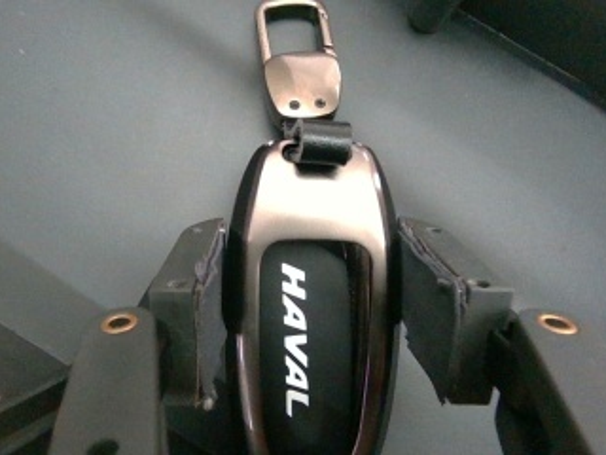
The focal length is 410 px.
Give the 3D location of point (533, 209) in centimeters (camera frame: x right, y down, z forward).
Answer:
(7.0, -0.5, 12.9)

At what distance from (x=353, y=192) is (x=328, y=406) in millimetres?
44

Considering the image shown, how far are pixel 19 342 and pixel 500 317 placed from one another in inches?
4.50

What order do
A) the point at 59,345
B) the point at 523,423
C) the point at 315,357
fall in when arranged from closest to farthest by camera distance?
1. the point at 523,423
2. the point at 315,357
3. the point at 59,345

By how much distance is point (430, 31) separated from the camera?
0.131 m

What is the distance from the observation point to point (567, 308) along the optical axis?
12.6 cm

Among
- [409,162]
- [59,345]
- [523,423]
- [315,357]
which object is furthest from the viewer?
[409,162]

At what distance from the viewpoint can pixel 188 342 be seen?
0.067m

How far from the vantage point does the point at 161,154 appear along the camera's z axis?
116 mm

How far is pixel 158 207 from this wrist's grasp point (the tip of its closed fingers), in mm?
44

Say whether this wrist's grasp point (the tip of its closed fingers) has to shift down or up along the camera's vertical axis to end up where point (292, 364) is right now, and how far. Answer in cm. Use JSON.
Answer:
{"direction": "down", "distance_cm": 2.1}

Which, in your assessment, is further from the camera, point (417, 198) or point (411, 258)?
point (417, 198)

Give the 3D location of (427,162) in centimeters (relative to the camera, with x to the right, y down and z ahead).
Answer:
(3.7, -2.0, 12.7)

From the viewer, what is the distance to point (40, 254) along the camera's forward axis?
108 mm

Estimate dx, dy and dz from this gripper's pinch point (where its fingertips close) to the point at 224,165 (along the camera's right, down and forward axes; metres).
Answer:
(-0.024, -0.024, 0.006)

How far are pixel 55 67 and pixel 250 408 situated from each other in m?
0.109

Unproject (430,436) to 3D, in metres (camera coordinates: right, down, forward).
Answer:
(0.035, 0.058, 0.116)

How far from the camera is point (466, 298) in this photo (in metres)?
0.069

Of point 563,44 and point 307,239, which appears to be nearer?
point 307,239

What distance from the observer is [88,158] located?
11.3 cm

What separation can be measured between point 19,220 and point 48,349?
0.036 metres

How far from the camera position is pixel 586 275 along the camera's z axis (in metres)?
0.129

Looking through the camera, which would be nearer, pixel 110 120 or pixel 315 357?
pixel 315 357

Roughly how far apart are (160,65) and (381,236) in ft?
0.275

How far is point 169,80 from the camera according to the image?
0.392 feet

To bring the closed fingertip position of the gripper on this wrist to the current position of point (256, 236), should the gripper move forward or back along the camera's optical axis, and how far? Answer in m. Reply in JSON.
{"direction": "back", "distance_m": 0.027}

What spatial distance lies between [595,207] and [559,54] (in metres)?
0.048
